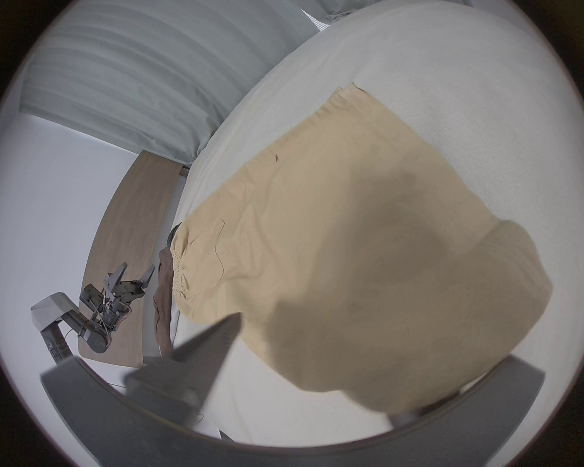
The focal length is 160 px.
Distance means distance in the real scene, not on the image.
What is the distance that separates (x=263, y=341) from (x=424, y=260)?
14.9cm

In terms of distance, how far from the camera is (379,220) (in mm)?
105

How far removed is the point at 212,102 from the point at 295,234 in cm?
125.8

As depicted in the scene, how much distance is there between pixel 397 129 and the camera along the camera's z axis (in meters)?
0.105

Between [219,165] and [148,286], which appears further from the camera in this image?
[148,286]

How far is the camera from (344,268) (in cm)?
11.4

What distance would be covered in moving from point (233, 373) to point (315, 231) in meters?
0.219

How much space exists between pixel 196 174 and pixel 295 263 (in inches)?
35.29

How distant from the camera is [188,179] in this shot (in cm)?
101.4

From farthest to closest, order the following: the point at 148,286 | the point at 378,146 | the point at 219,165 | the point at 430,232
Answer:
1. the point at 148,286
2. the point at 219,165
3. the point at 378,146
4. the point at 430,232

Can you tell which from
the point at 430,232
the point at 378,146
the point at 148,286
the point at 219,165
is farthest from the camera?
the point at 148,286

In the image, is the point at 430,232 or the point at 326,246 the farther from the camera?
the point at 326,246

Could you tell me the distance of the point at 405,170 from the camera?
0.318 feet

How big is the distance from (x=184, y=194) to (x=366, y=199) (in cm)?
112.2

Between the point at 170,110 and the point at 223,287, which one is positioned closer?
the point at 223,287

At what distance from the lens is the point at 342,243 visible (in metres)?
0.121

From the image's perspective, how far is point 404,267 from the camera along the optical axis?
86 millimetres

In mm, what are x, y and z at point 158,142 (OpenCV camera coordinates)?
(-1083, -747, 924)

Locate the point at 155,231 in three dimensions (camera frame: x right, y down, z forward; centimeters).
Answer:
(-89.4, -1.9, 83.8)

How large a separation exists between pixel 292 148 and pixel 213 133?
1190 millimetres

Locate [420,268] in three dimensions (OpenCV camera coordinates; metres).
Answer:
(0.079, 0.021, 0.079)

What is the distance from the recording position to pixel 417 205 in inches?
3.46

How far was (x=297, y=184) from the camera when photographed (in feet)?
0.566
